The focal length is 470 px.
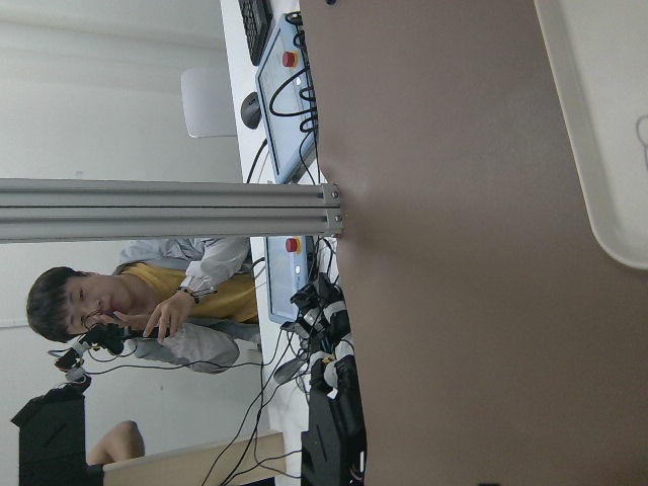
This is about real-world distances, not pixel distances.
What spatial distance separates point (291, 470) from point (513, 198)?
3.106ft

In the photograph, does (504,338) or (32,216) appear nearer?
(504,338)

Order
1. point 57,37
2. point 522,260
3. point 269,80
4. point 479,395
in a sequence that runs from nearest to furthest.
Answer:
point 522,260 < point 479,395 < point 269,80 < point 57,37

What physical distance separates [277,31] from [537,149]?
2.652 feet

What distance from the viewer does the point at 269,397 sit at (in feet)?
4.002

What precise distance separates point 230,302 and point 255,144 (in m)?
0.532

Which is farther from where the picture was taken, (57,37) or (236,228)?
(57,37)

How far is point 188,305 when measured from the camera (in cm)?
141.4

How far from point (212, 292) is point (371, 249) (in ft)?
3.276

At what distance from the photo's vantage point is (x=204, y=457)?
106.0 centimetres

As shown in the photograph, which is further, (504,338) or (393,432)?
(393,432)

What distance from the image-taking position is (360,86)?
0.579 m

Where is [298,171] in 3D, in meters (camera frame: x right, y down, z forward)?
(-0.056, -0.157, 0.995)

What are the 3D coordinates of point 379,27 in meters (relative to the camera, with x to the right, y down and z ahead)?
(0.063, -0.249, 0.538)

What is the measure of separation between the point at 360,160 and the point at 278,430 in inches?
32.70

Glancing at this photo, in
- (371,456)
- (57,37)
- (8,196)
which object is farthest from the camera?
(57,37)

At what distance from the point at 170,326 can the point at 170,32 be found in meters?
1.764

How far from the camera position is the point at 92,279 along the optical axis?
134.7cm

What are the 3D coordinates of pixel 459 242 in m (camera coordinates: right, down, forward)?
(0.125, -0.003, 0.436)

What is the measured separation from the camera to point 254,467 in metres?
1.091

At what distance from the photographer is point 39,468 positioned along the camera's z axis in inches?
36.60

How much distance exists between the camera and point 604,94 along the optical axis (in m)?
0.308

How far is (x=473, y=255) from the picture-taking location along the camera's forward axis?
420 millimetres
